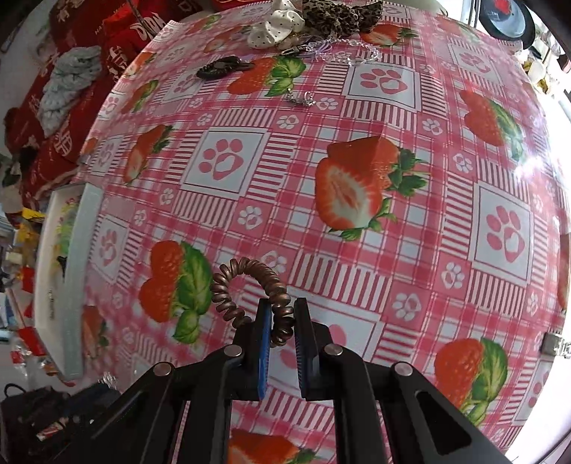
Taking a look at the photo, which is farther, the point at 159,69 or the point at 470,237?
the point at 159,69

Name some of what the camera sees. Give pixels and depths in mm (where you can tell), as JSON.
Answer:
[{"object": "white scrunchie", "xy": [275, 23]}, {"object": "dark hair clip", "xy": [219, 68], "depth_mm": 235}, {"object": "leopard-print bow", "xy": [335, 14]}, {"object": "clear chain", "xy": [347, 52]}, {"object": "metal clip", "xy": [556, 347]}, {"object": "brown spiral hair tie", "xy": [245, 283]}]

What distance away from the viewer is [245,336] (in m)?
0.091

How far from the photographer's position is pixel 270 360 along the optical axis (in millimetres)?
144

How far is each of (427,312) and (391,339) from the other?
0.101ft

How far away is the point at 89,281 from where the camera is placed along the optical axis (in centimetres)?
22.0

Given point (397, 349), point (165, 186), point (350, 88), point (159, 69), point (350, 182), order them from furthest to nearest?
point (159, 69)
point (165, 186)
point (350, 88)
point (350, 182)
point (397, 349)

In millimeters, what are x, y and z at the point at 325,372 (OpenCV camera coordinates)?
(15, 50, 71)

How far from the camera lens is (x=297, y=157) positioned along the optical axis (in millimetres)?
179

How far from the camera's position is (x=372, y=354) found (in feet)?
0.423

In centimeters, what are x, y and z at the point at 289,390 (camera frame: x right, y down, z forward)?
(0.3, 11.1, 13.5)

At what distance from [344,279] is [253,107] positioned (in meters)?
0.182

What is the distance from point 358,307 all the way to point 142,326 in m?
0.195

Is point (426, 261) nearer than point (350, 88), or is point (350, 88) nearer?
point (426, 261)

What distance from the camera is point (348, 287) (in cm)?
14.4

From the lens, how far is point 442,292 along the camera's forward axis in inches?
4.98

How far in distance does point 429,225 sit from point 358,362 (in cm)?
11.6

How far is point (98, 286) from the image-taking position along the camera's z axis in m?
0.211
